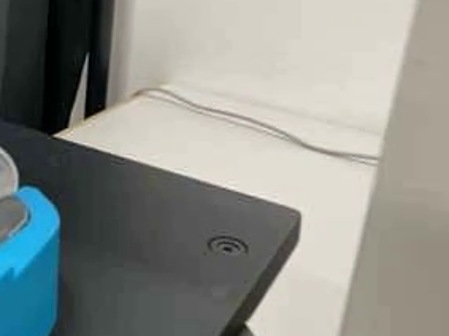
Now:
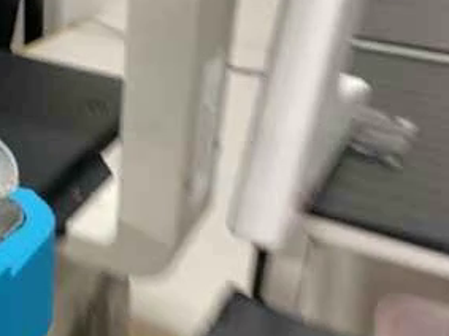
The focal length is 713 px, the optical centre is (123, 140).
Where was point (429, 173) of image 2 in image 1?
out of view
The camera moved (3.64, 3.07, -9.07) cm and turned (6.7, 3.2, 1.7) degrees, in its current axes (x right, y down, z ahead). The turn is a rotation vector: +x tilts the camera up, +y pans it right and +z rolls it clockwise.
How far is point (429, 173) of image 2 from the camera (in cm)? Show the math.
In image 1: out of view, so can't triangulate
Depth by eye ~ 33.6 cm
